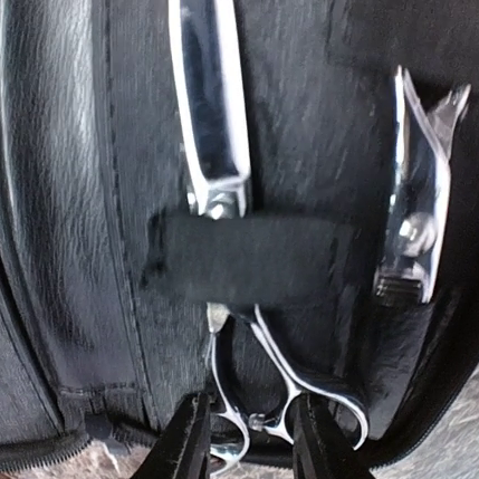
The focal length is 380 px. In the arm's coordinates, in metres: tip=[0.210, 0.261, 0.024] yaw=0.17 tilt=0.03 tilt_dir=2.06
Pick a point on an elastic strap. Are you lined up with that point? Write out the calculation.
Elastic strap: pixel (245, 258)
Going straight down, the gripper lands at: (252, 394)
Gap right in the picture ≈ -0.001 m
Gap up in the picture ≈ 0.049 m
Picture right, in the arm's axes = (cos(yaw), sin(yaw)) = (cos(0.17), sin(0.17)) = (0.986, 0.169)
Picture up, in the arm's axes = (-sin(yaw), cos(yaw)) = (-0.169, 0.986)
Move = gap right * picture right + gap up * picture up = -0.001 * (0.986, 0.169) + 0.049 * (-0.169, 0.986) = (-0.009, 0.048) m
Target = tip + move = (0.210, 0.261) + (-0.009, 0.048) = (0.201, 0.309) m
Distance to move = sqrt((-0.009)^2 + 0.048^2) = 0.049 m
Lined up (within 0.02 m)? 0.049 >= 0.02, so no
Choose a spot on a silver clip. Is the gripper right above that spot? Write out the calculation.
Silver clip: pixel (415, 198)
Going straight down, the gripper lands at: (252, 394)
Gap right in the picture ≈ 0.032 m
Gap up in the picture ≈ 0.061 m
Picture right, in the arm's axes = (cos(yaw), sin(yaw)) = (cos(0.17), sin(0.17)) = (0.986, 0.169)
Picture up, in the arm's axes = (-sin(yaw), cos(yaw)) = (-0.169, 0.986)
Move = gap right * picture right + gap up * picture up = 0.032 * (0.986, 0.169) + 0.061 * (-0.169, 0.986) = (0.021, 0.066) m
Target = tip + move = (0.210, 0.261) + (0.021, 0.066) = (0.231, 0.327) m
Distance to move = sqrt(0.021^2 + 0.066^2) = 0.069 m
Lined up (within 0.02 m)? 0.069 >= 0.02, so no
